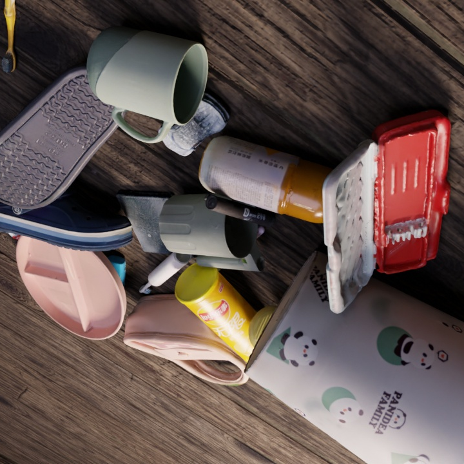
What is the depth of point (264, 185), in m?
0.635
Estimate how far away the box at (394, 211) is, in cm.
61.0
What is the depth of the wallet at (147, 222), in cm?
86.4
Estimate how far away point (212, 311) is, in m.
0.859
